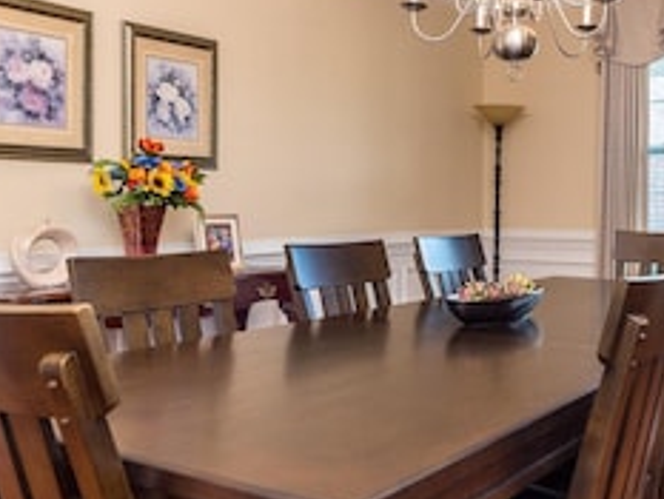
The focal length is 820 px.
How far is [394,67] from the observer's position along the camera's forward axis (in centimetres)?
496

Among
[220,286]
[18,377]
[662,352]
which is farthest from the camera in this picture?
[220,286]

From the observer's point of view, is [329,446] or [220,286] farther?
[220,286]

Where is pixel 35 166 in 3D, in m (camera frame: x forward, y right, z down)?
(3.35, -1.08, -0.32)

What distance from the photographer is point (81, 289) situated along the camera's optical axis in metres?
2.10

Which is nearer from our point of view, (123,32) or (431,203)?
(123,32)

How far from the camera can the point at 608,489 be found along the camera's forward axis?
1380mm

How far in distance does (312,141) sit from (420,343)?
2.51m

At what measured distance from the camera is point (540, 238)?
5523mm

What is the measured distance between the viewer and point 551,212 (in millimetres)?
5472

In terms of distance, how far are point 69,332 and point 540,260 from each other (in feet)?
15.9

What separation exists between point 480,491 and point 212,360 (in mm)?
868

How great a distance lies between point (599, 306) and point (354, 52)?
254cm

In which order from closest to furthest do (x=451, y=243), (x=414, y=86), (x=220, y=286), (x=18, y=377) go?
(x=18, y=377) → (x=220, y=286) → (x=451, y=243) → (x=414, y=86)

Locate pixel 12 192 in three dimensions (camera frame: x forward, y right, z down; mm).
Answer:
(3285, -1135, -221)

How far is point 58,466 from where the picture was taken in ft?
4.12

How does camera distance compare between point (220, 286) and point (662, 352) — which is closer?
point (662, 352)

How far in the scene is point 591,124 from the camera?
525 centimetres

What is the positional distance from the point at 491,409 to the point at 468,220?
14.2 feet

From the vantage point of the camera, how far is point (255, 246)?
4.14m

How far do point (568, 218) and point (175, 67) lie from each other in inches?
113

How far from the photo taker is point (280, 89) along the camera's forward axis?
427 centimetres

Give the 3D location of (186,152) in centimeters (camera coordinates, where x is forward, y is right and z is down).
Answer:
(384, -62, -44)
